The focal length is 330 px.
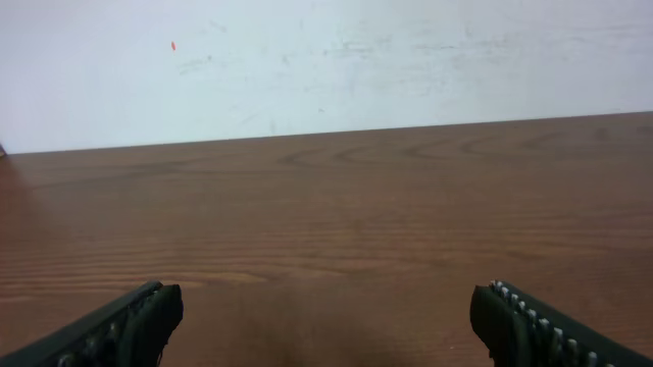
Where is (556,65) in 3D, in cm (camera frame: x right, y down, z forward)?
(40.4, -21.1, 58.4)

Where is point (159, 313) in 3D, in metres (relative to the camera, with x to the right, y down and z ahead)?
(-0.042, 0.032, 0.082)

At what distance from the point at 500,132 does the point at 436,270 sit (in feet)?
1.25

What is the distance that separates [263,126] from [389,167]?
0.25 metres

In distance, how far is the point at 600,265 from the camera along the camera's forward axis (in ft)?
1.04

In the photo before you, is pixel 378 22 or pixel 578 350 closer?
pixel 578 350

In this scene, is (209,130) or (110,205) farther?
(209,130)

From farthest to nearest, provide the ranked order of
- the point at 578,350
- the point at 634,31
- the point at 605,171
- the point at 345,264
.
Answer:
the point at 634,31 > the point at 605,171 > the point at 345,264 > the point at 578,350

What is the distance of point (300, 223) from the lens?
391mm

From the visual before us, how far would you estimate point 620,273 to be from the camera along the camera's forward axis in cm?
30.6

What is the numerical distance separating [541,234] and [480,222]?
0.203 feet

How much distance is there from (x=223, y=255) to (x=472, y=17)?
0.52 m

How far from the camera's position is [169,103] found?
1.874 ft

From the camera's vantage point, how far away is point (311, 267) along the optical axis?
1.084 ft

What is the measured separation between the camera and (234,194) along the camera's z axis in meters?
0.45

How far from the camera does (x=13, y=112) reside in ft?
1.84

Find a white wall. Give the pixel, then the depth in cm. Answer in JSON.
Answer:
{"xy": [327, 61], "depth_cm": 55.4}

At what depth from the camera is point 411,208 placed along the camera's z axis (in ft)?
1.33
